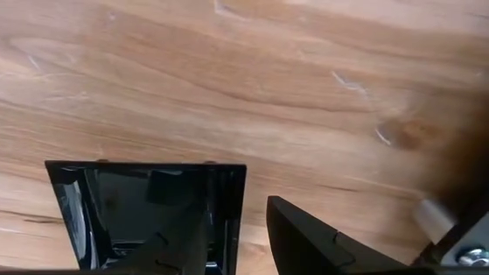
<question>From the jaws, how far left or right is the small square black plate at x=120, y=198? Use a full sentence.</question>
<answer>The left-right offset of the small square black plate at x=120, y=198 with respect to the end effector is 1.8 inches left.</answer>
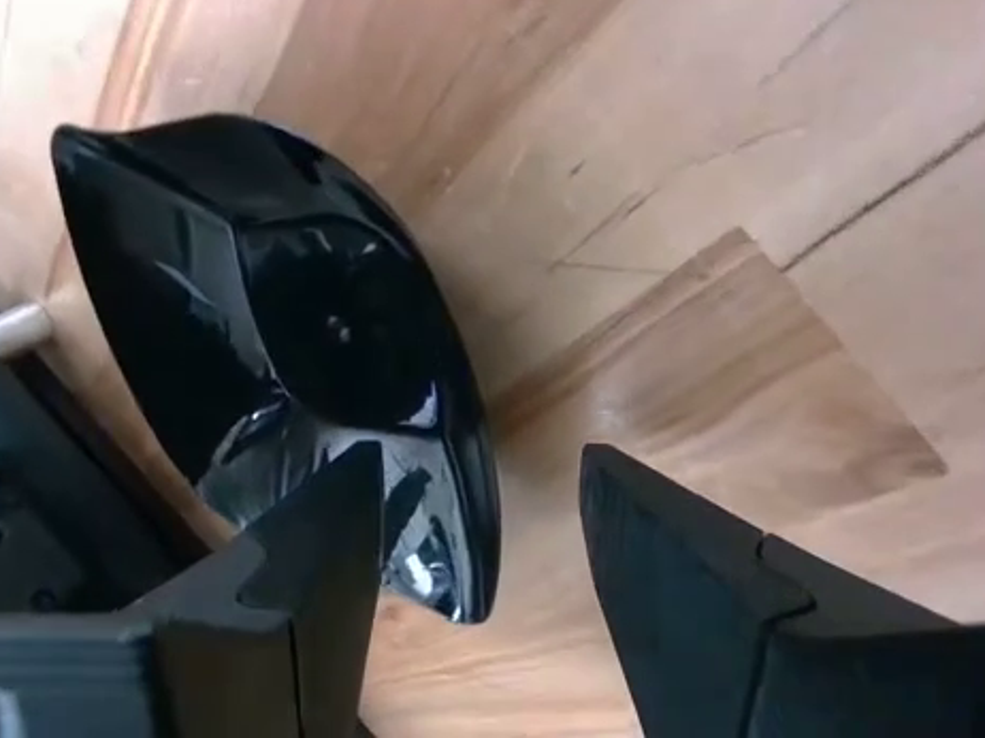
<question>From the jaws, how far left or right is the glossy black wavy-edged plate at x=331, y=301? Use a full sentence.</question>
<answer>The left-right offset of the glossy black wavy-edged plate at x=331, y=301 with respect to the end effector is 1.0 inches left.</answer>
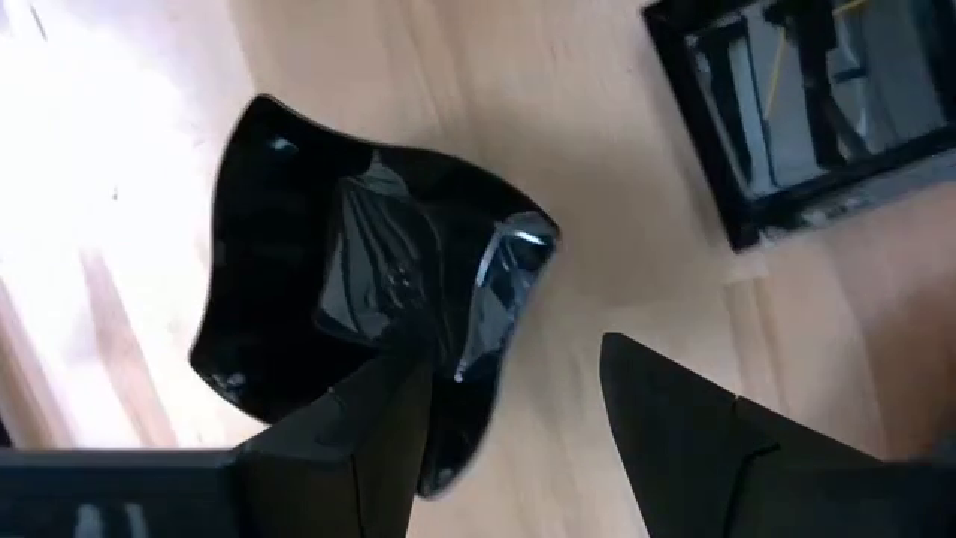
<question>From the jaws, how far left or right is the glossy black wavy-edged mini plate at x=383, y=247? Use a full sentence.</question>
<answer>The left-right offset of the glossy black wavy-edged mini plate at x=383, y=247 with respect to the end effector is 1.5 inches left.</answer>
